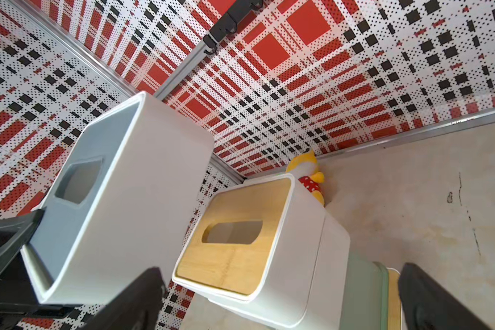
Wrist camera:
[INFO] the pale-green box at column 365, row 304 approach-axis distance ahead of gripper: 4.9 inches.
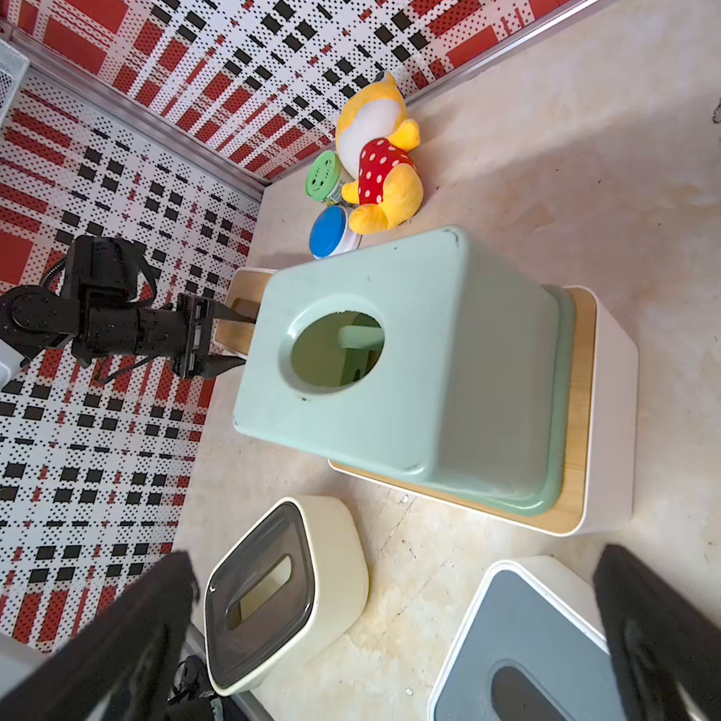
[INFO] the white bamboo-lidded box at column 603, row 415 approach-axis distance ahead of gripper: 5.1 inches.
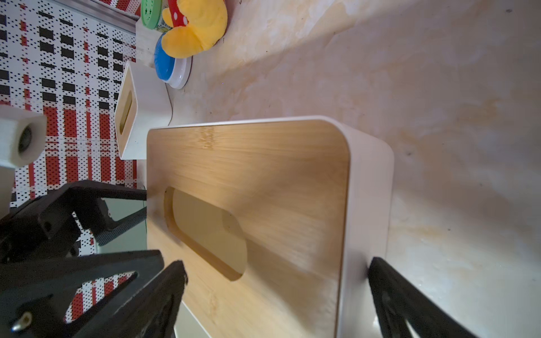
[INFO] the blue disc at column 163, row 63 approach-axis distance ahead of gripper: 11.9 inches.
